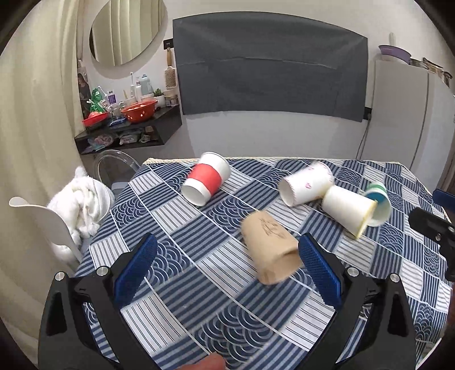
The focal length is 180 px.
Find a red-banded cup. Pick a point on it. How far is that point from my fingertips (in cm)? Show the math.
Where the fingertips would meet: at (226, 231), depth ≈ 13.1 cm
Red-banded cup: at (206, 178), depth ≈ 31.2 cm
Ahead = object depth - fingertip depth = 31.2 - 13.1 = 18.1 cm
Right of the fingertips ≈ -3.6 cm
Down from the fingertips ≈ -4.8 cm
Straight-line distance = √(ahead² + right² + down²) = √(18.1² + (-3.6)² + (-4.8)²) = 19.1 cm
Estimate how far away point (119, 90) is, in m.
0.824
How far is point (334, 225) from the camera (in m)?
0.266
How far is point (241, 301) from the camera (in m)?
0.184
